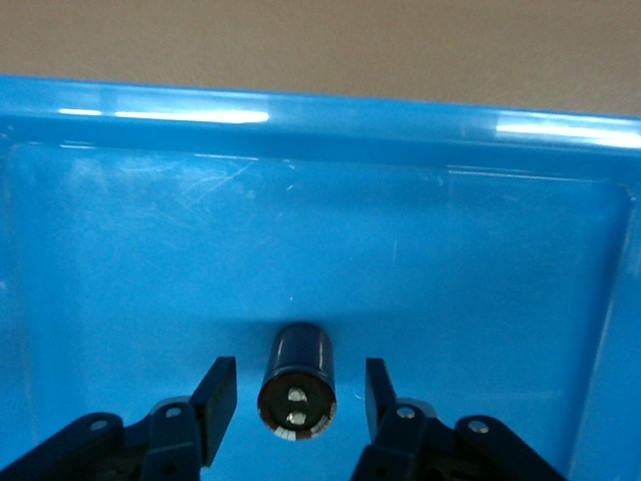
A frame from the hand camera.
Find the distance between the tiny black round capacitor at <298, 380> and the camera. About 14.2 centimeters
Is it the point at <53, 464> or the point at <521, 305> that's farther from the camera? The point at <521, 305>
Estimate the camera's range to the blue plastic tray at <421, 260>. About 18.3 centimeters
